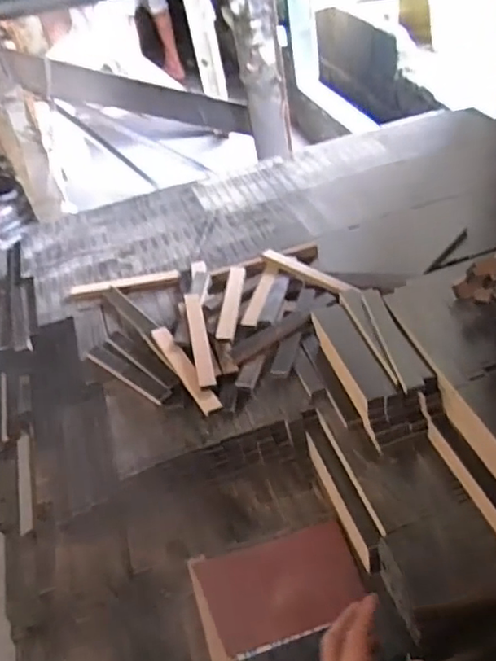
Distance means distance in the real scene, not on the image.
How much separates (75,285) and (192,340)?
0.322m

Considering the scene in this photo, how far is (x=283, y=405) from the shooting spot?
0.671 m

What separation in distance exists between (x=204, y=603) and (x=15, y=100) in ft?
4.790

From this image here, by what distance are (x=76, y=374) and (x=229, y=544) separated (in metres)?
0.332

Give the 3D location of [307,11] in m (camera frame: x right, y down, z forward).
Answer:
(0.272, -1.333, 2.576)

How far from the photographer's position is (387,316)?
25.99 inches

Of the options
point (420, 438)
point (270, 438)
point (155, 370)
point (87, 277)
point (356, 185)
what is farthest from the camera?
point (356, 185)

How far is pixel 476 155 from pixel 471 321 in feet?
1.815

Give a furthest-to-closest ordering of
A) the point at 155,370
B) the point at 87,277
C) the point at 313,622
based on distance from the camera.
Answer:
the point at 87,277, the point at 155,370, the point at 313,622

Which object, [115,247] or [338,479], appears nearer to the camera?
[338,479]

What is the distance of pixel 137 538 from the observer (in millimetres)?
646

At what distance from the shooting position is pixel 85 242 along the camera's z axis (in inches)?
43.19

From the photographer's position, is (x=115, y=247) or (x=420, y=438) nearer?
(x=420, y=438)

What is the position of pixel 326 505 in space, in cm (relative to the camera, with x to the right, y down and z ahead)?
(9.3, 20.9, 62.6)

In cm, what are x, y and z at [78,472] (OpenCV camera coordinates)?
(-20.4, 17.8, 67.7)

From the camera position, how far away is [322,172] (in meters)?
1.145

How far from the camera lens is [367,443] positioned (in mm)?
599

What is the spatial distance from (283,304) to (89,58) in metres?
2.277

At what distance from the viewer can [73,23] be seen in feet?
8.350

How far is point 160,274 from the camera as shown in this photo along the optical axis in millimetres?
945

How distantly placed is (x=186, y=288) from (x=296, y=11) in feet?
7.109

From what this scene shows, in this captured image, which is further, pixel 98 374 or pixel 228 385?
pixel 98 374

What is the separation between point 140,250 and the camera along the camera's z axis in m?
1.032
